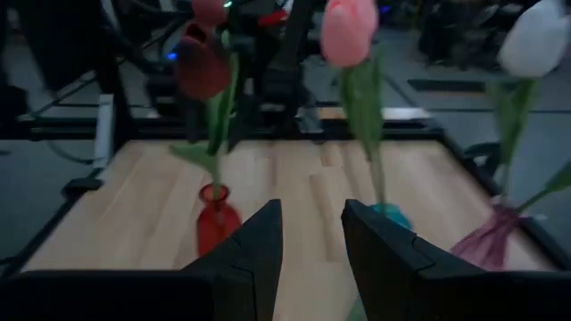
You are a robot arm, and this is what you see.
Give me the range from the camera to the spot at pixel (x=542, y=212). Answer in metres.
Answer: 1.663 m
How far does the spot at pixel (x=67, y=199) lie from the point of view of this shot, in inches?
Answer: 18.9 in
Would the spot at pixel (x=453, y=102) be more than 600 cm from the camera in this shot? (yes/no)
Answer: No
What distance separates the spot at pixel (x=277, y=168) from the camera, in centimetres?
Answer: 56.5 cm
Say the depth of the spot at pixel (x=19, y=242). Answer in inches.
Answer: 16.5 in
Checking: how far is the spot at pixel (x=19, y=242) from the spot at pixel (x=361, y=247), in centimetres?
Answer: 54.2 cm
